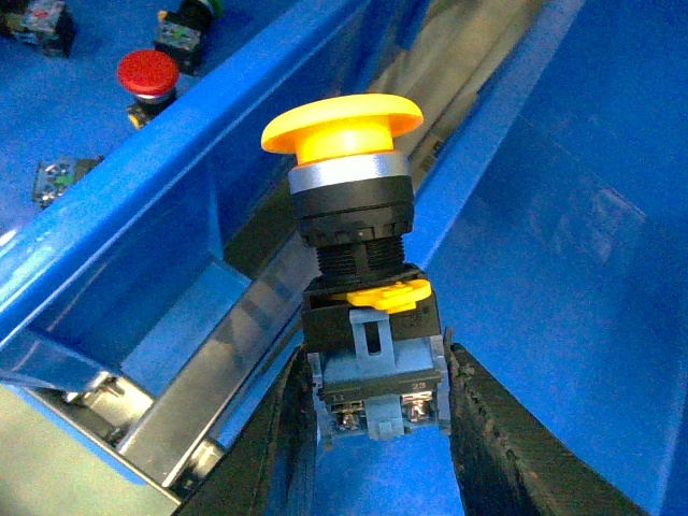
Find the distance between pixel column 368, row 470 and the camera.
0.292 meters
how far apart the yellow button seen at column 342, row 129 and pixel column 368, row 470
0.267 meters
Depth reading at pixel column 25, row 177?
0.325 meters
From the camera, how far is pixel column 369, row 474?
0.291 meters
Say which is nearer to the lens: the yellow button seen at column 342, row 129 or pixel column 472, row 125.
The yellow button seen at column 342, row 129
